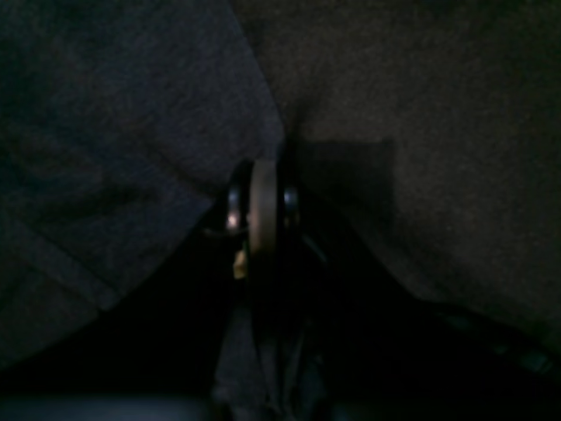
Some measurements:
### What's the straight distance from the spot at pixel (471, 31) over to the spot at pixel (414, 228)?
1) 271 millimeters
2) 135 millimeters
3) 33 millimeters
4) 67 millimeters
4

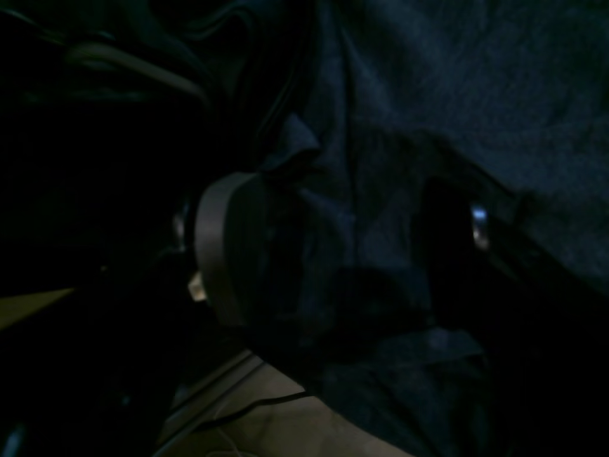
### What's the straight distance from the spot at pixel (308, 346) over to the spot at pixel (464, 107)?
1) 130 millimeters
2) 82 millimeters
1

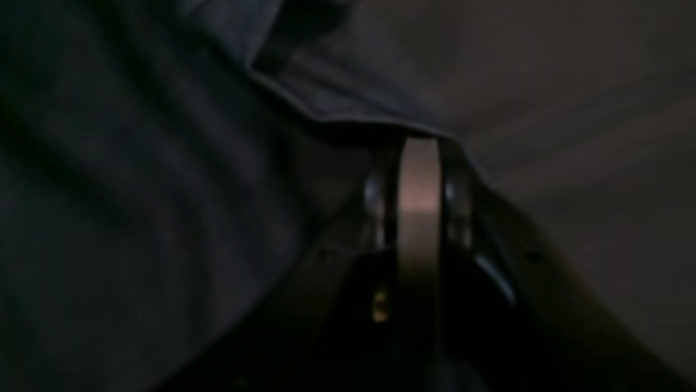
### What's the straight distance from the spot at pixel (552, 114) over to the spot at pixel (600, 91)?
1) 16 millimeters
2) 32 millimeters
1

